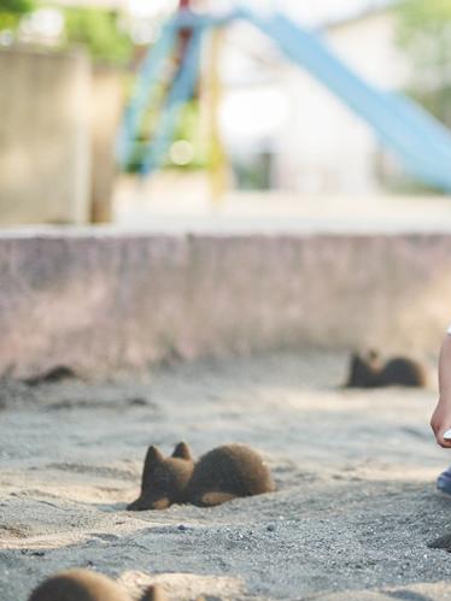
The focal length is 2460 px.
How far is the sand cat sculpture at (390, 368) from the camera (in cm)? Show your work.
Endpoints: (348, 370), (424, 370)
Actual size: about 26.1 cm
Size in pixels = 424 - 348 = 76 px
Depth = focal length * actual size / size in pixels = 2460 * 26.1 / 76 = 844.8 cm
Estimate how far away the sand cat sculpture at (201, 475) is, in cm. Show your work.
Endpoints: (140, 483), (272, 475)
Actual size: about 28.1 cm
Size in pixels = sqrt((272 - 140)^2 + (483 - 475)^2) = 132 px
Depth = focal length * actual size / size in pixels = 2460 * 28.1 / 132 = 523.7 cm
